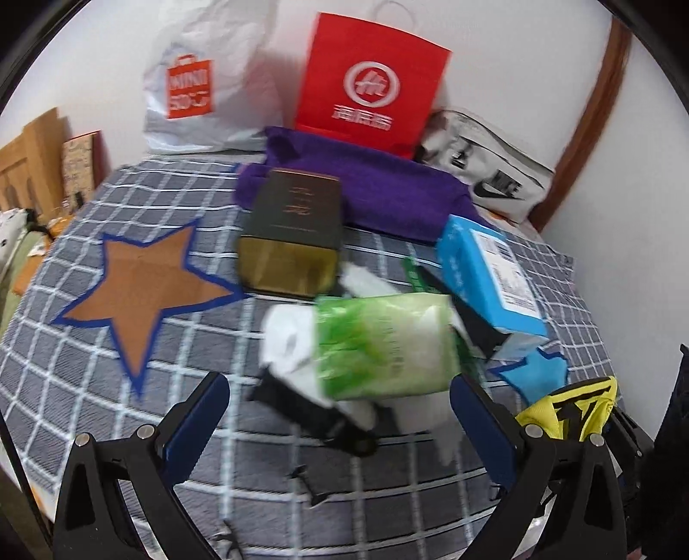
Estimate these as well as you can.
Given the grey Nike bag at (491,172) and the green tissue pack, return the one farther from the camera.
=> The grey Nike bag is further.
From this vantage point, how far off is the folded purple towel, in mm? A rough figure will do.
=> That's 374 millimeters.
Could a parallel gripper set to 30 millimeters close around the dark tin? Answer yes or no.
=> no
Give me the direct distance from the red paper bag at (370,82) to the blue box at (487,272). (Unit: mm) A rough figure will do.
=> Around 351 millimeters.
